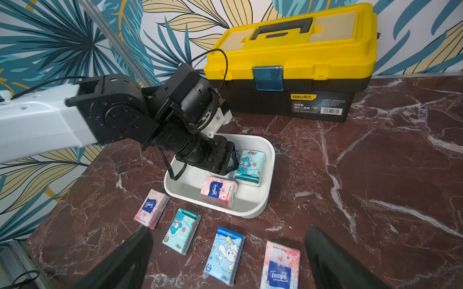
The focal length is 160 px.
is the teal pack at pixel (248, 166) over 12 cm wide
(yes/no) no
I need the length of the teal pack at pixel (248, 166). around 7.6 cm
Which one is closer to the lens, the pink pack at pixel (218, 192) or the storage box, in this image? the storage box
